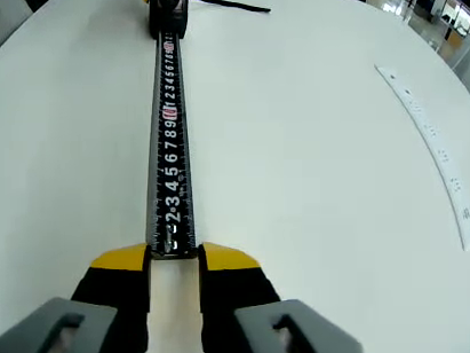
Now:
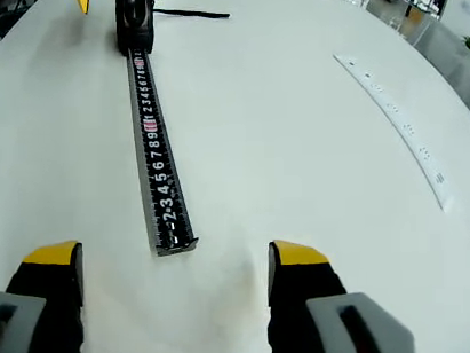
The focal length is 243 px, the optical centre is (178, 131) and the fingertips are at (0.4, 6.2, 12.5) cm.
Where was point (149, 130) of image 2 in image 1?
[167, 117]
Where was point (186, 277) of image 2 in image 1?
[181, 287]
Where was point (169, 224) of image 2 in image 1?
[171, 226]
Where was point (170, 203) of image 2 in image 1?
[177, 202]
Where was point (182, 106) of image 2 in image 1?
[209, 95]
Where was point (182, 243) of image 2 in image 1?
[181, 250]
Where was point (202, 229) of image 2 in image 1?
[209, 236]
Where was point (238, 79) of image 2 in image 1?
[273, 76]
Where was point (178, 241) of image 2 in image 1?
[178, 247]
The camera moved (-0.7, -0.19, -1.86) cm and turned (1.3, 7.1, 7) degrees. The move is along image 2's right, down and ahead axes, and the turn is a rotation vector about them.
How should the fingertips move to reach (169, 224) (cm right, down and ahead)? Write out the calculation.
In image 1: (171, 226)
Lens distortion: small
Corrected for the turn = (171, 226) rotated by (-1.3, -7.1, -7) degrees = (153, 235)
Shift in x = 153 - 169 = -16 px
Pixels from centre = 153 - 178 = -25 px
Depth = (focal length * move right - pixels from centre * move ahead) / shift = (243 * (-0.7) - (-25) * (-1.86)) / (-16) = (-170.1 - 46.5) / (-16) = -216.6 / (-16) = 13.5 cm
Right of the camera: about -0.5 cm
Down from the camera: about 5.4 cm
From the fingertips = (right, down, depth) - fingertips = (-0.5, 5.4, 13.5) - (0.4, 6.2, 12.5) = (-0.9, -0.8, 1.0) cm
Would closing now pinch that exact spot? maybe
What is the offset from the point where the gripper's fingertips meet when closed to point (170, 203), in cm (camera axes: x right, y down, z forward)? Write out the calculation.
In image 1: (177, 202)
Lens distortion: small
Corrected for the turn = (177, 202) rotated by (-1.3, -7.1, -7) degrees = (156, 210)
Shift in x = 156 - 170 = -14 px
Pixels from centre = 156 - 178 = -22 px
Depth = (focal length * move right - pixels from centre * move ahead) / shift = (243 * (-0.7) - (-22) * (-1.86)) / (-14) = (-170.1 - 40.92) / (-14) = -211.02 / (-14) = 15.1 cm
Right of the camera = (x - centre x) * depth / focal length = (170 - 178) * 15.1 / 243 = -0.5 cm
Down from the camera = (y - centre y) * depth / focal length = (203 - 131) * 15.1 / 243 = 4.5 cm
From the fingertips = (right, down, depth) - fingertips = (-0.5, 4.5, 15.1) - (0.4, 6.2, 12.5) = (-0.9, -1.7, 2.6) cm
Would closing now pinch that exact spot? no
